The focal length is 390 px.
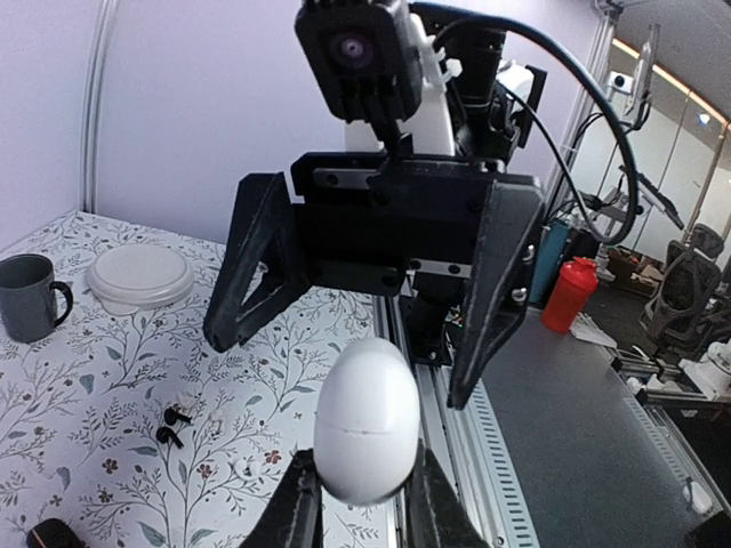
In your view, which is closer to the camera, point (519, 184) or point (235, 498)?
point (519, 184)

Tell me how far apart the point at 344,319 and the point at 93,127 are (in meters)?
0.697

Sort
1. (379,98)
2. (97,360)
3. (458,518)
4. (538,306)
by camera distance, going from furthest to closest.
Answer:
(538,306), (97,360), (379,98), (458,518)

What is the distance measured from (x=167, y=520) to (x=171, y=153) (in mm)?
699

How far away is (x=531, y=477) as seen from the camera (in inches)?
16.05

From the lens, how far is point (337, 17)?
102 millimetres

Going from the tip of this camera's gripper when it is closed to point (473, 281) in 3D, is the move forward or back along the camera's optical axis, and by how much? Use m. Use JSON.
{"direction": "forward", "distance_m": 0.025}

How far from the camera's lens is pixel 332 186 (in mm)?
177

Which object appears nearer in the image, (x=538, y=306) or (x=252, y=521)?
(x=252, y=521)

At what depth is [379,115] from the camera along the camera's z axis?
0.130m

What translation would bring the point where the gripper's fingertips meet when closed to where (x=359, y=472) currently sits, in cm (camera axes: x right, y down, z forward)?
(-0.1, -1.0, -2.1)

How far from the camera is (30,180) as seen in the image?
550 mm

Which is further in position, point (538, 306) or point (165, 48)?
point (538, 306)

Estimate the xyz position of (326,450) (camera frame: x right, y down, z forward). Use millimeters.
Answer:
(-8, 38, 76)

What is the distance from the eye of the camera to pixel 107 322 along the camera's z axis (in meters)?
0.460

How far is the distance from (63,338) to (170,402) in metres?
0.187

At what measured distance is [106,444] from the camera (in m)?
0.306

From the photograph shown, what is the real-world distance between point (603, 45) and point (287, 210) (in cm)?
83.8

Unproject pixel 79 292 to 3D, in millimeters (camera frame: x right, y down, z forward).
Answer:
(-436, 37, 492)

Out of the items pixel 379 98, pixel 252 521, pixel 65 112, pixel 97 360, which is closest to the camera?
pixel 379 98

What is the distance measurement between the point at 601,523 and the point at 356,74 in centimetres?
53.1

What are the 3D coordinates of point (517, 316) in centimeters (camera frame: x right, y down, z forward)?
(6.5, 2.0, 15.3)

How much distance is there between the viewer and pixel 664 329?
208.7cm

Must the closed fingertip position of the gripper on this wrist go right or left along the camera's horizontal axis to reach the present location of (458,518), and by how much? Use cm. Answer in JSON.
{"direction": "right", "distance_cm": 1.8}

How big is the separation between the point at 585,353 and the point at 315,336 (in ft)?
1.913

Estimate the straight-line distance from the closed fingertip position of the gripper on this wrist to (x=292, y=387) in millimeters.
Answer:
396

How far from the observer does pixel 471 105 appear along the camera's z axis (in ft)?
0.668
